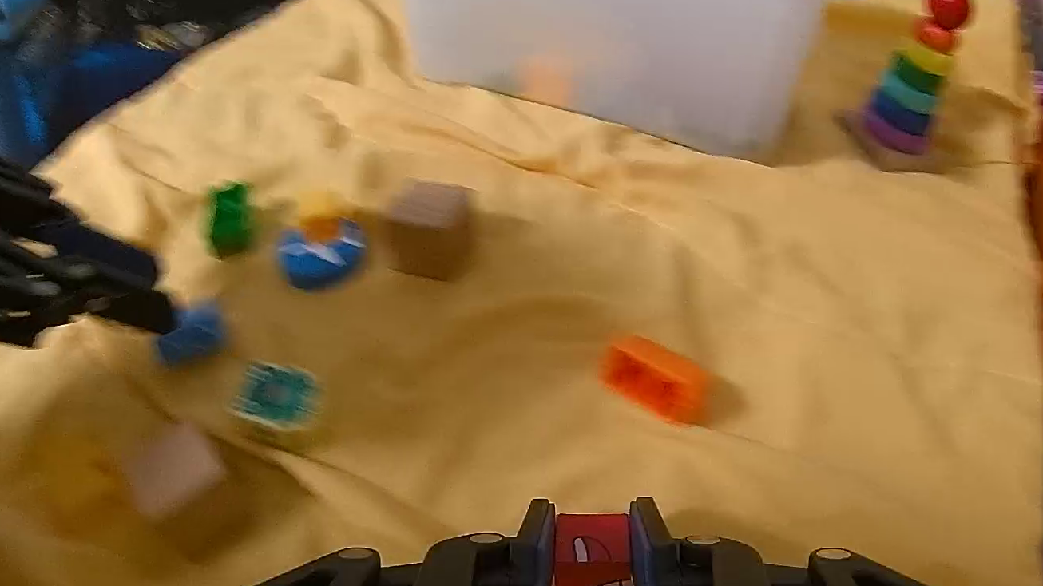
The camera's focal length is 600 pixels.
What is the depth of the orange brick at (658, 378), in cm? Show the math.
Real span ≈ 2.2 cm
Opposite edges: (643, 408), (673, 351)
Span in pixels = √((673 − 643)² + (408 − 351)²) = 64 px
Distance from the camera = focal length × real span ÷ span in pixels = 600 × 2.2 ÷ 64 = 20.6 cm
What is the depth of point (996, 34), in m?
0.323
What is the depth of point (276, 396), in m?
0.177
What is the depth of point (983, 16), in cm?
32.6
